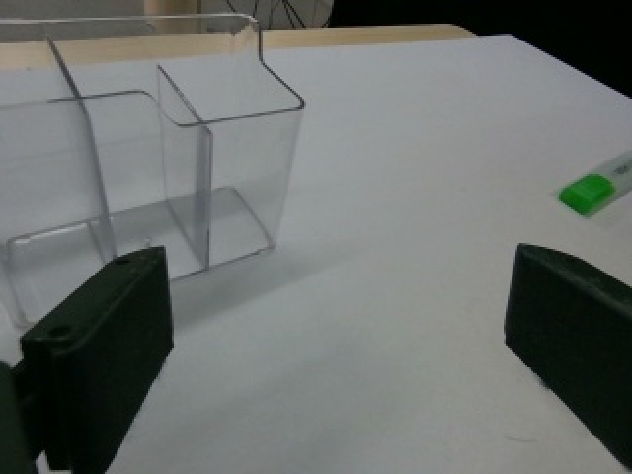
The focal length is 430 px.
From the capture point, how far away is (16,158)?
0.412 feet

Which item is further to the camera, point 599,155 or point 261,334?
point 599,155

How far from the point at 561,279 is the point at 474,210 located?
0.751 ft

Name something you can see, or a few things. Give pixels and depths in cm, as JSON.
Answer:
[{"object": "organizer", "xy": [99, 157], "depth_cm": 14.1}]

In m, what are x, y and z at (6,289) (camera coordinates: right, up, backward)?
(-0.116, -0.020, -0.157)

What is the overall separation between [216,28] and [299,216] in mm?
111

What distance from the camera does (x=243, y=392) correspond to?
0.175m

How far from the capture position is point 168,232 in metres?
0.183

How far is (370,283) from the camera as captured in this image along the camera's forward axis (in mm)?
231

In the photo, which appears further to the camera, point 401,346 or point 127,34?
point 401,346

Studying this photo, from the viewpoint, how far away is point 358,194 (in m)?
0.284

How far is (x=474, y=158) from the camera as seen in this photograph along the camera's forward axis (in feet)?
1.141

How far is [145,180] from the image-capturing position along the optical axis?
15.8 cm

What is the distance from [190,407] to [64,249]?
77 millimetres

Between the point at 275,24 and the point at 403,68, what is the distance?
1.816 meters

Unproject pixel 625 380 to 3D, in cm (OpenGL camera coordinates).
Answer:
(4.9, -2.3, -6.9)

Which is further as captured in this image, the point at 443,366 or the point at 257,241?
the point at 257,241

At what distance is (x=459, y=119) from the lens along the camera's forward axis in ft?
1.289
